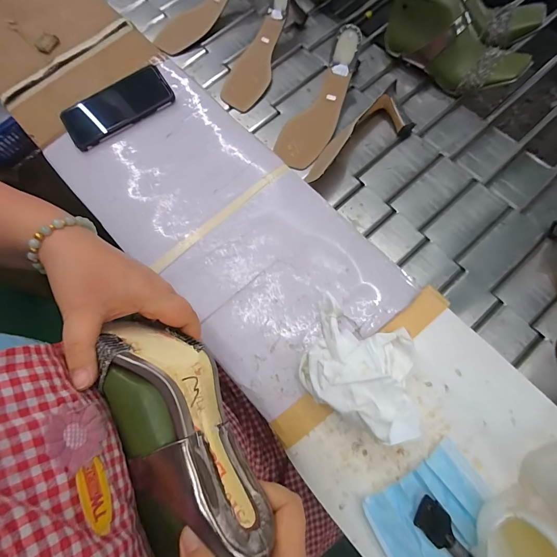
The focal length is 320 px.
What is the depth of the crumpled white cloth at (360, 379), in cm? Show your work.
Edge pixels: (299, 368), (420, 425)
Actual size across the view: about 14.5 cm
Apparent size = sqrt((420 - 299)^2 + (425 - 368)^2) = 134 px
Distance = focal length * actual size / apparent size = 320 * 14.5 / 134 = 34.6 cm
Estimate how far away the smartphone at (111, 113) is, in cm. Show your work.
Edge pixels: (69, 135), (166, 80)
Actual size across the view: about 17.1 cm
Apparent size = sqrt((166 - 69)^2 + (135 - 80)^2) = 112 px
Distance = focal length * actual size / apparent size = 320 * 17.1 / 112 = 48.9 cm
